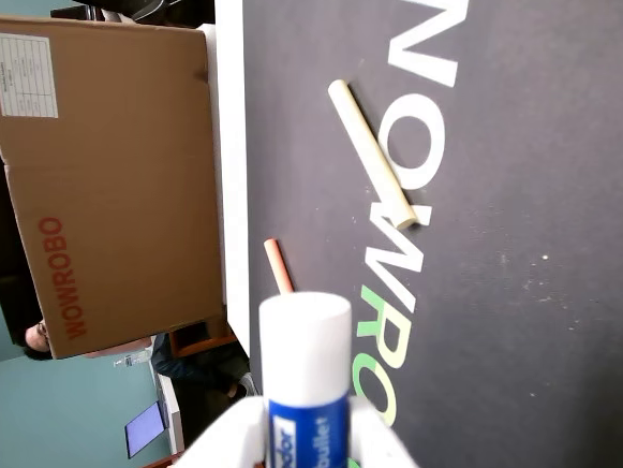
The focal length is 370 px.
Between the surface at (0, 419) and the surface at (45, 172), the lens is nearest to the surface at (45, 172).
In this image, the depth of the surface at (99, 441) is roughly 190.5 centimetres.
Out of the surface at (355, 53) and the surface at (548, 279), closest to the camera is the surface at (548, 279).
